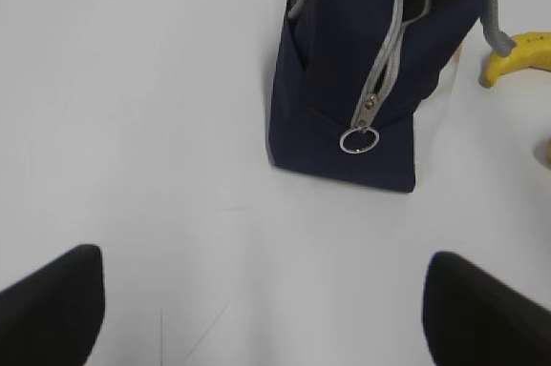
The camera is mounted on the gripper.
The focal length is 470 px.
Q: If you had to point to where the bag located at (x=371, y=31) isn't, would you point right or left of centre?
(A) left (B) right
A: A
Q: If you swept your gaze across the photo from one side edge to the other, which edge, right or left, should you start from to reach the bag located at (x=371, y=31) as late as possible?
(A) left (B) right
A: A
